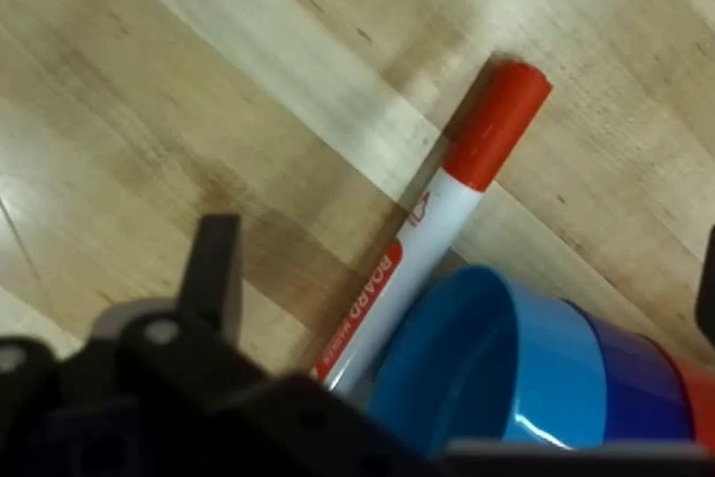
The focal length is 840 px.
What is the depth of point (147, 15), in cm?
25.0
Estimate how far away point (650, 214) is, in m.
0.278
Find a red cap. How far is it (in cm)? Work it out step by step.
Position in the image: (519, 90)
Opposite edges: (461, 180), (531, 67)
Size in the image = √((531 - 461)² + (180 - 67)²) = 133 px
Actual size ≈ 4.0 cm
Distance = focal length × actual size / size in the image = 840 × 4.0 / 133 = 25.3 cm
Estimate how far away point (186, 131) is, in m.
0.263
